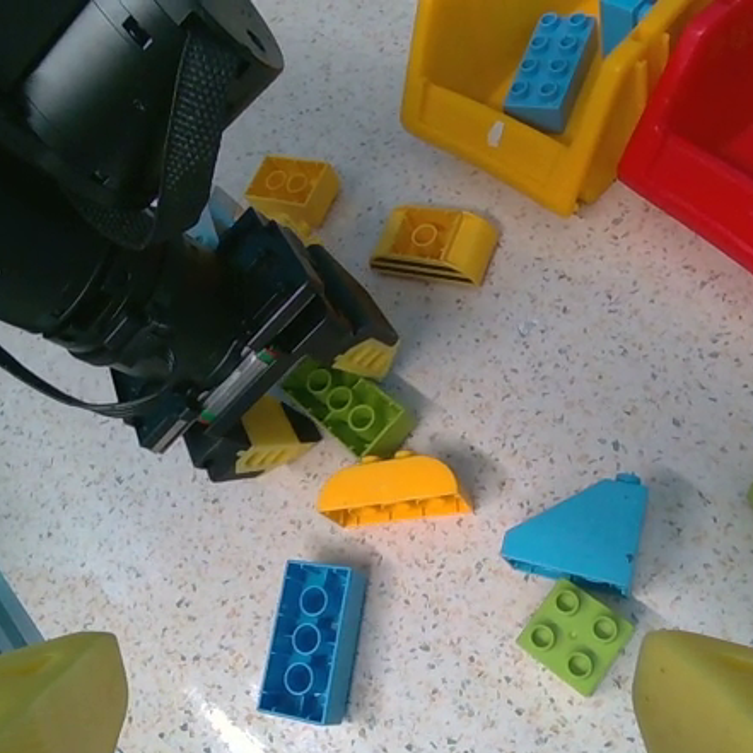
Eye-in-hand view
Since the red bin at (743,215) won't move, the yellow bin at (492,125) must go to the right in the image to meet it.
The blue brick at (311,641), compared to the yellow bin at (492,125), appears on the left side in the image.
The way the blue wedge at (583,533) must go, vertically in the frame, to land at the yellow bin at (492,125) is up.
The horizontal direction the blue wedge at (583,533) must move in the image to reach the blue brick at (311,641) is left.
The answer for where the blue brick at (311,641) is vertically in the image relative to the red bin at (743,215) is down.
